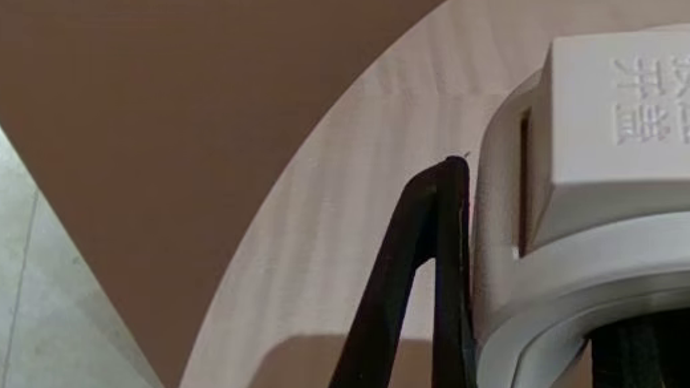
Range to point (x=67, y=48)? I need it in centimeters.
53.5 centimeters
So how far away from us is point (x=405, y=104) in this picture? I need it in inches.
12.8 inches
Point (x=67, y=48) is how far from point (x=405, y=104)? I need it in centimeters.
28.2 centimeters
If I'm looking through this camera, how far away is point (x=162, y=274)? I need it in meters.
0.756 meters
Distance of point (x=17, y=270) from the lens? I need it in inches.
47.4 inches
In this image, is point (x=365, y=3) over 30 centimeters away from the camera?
Yes
